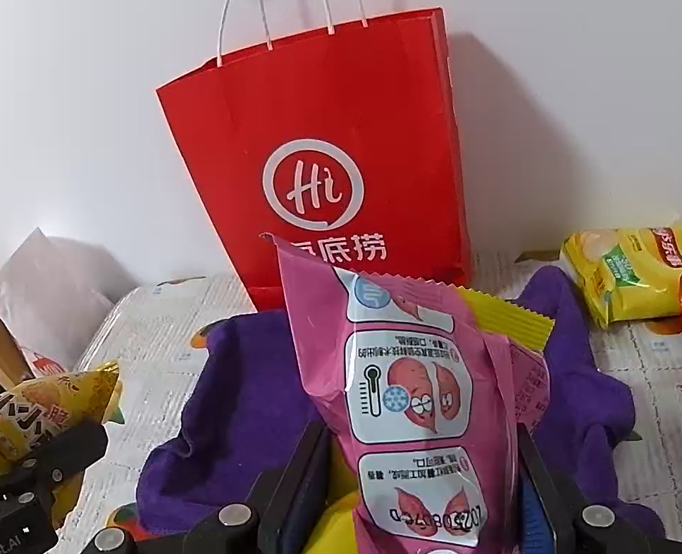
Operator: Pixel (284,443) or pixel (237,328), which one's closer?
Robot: pixel (284,443)
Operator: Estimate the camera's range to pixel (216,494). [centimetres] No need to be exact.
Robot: 31
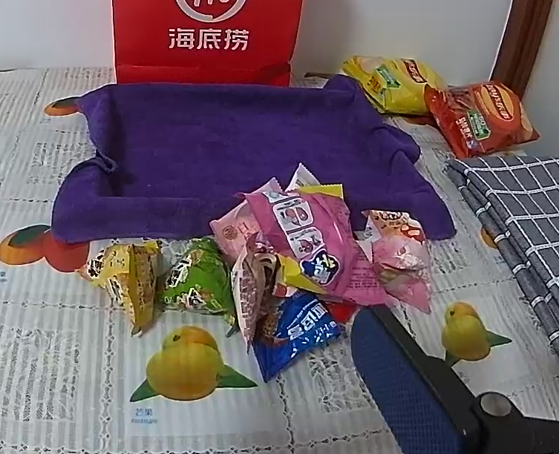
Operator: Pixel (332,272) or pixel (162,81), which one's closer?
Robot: pixel (332,272)
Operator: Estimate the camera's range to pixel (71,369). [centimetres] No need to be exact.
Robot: 29
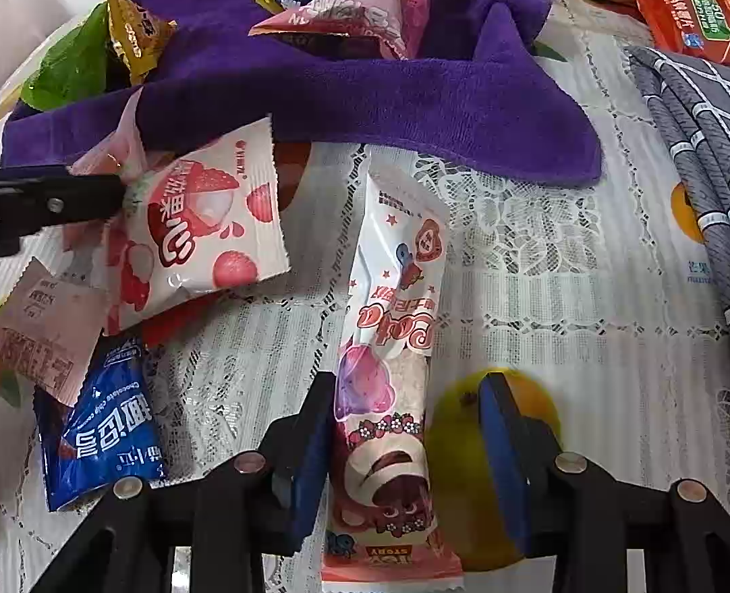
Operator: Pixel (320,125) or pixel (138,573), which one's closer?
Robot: pixel (138,573)
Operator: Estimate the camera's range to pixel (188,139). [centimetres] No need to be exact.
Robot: 18
